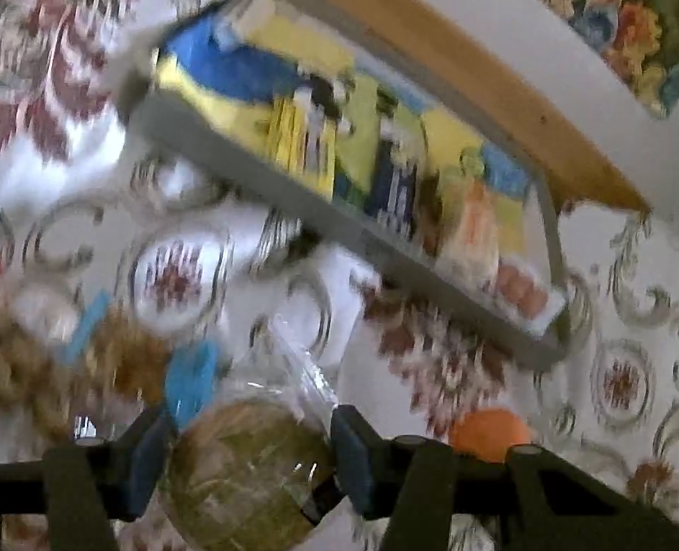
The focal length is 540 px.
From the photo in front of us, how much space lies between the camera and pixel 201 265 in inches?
11.45

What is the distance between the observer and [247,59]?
15.90 inches

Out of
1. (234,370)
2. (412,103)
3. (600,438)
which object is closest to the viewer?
(234,370)

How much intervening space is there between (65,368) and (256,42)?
0.329 m

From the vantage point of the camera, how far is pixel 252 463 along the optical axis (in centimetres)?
13.0

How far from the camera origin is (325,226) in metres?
0.332

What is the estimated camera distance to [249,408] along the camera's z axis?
13.6 centimetres

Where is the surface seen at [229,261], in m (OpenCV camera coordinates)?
(-0.063, -0.008, 0.304)

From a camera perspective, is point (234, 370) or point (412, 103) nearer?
point (234, 370)

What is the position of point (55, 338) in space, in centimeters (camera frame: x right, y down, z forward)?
(-13.3, 3.0, 22.5)

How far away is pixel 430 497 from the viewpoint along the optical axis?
0.265ft

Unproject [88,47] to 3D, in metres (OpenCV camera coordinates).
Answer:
(-0.149, -0.143, 0.280)

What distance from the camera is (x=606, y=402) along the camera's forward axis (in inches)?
15.63

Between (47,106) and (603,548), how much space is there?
1.037 ft

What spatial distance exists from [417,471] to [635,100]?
64.1 cm

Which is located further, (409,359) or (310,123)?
(310,123)

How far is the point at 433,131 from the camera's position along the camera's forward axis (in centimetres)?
50.5

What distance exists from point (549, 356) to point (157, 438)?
333 mm

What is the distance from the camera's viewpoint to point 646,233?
0.477 m

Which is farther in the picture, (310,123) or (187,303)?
(310,123)

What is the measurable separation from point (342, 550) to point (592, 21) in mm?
582

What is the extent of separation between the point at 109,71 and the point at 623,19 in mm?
551

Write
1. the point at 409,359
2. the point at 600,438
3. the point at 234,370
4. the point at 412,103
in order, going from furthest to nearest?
the point at 412,103 > the point at 600,438 > the point at 409,359 > the point at 234,370
